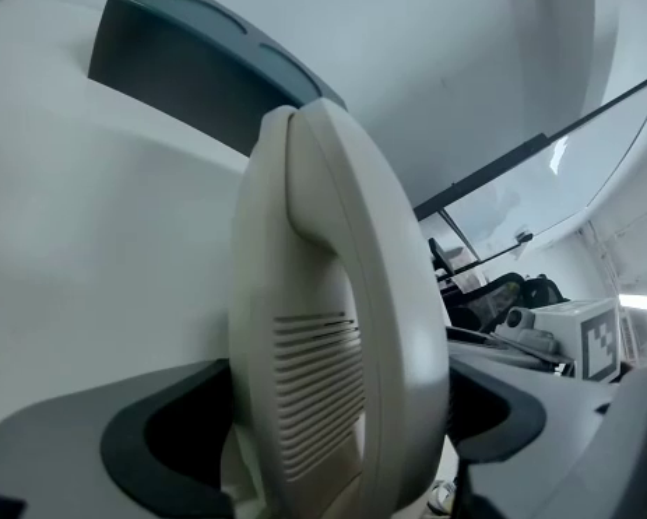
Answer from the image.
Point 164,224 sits 4.3 inches from the camera.
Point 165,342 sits 3.5 inches from the camera.
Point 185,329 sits 3.9 inches from the camera.
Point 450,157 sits 28.2 inches from the camera.
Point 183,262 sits 4.4 inches from the camera.
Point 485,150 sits 27.0 inches from the camera.
